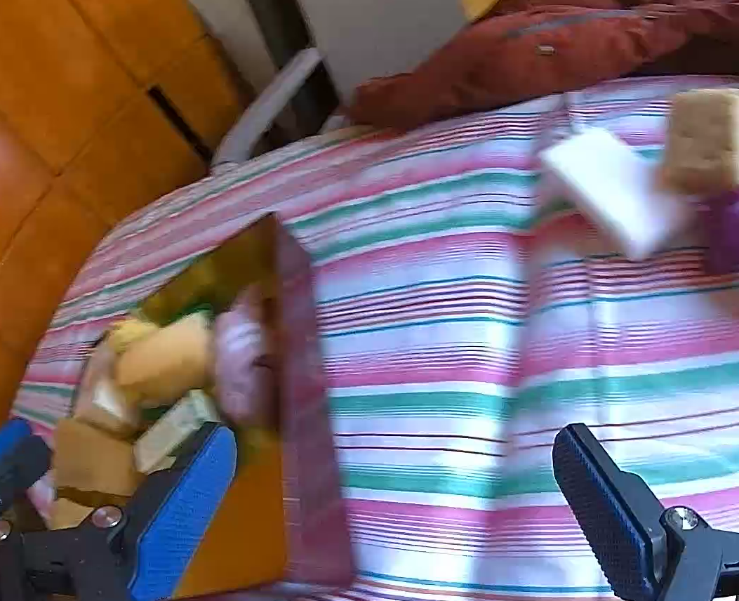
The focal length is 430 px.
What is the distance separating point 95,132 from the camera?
2.965 ft

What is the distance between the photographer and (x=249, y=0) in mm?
936

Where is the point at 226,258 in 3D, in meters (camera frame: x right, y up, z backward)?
(-0.125, 0.037, -0.362)

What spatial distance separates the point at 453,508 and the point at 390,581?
49 mm

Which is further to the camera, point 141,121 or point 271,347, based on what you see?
point 141,121

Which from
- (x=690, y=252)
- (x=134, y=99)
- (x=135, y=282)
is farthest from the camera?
(x=134, y=99)

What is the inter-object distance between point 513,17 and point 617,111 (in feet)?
0.399

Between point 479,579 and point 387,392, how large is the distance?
0.119 meters

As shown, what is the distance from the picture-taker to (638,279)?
0.208 meters

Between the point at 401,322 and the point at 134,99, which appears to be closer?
the point at 401,322

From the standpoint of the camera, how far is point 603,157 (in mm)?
237

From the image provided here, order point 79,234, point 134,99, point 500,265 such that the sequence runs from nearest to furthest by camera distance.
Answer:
point 500,265
point 79,234
point 134,99

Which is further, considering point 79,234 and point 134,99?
point 134,99

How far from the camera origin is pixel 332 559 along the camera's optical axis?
0.566ft

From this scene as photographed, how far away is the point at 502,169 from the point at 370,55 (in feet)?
2.437

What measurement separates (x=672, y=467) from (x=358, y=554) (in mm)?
158

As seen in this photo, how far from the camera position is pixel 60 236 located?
2.739 ft

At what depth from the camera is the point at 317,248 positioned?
0.365 meters

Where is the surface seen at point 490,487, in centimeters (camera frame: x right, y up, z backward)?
(5.9, -9.3, -19.5)

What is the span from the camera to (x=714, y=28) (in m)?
0.233

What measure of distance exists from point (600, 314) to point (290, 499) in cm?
18.0

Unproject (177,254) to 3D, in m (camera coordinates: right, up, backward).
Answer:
(-0.248, 0.059, -0.519)

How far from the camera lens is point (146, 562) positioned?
63mm
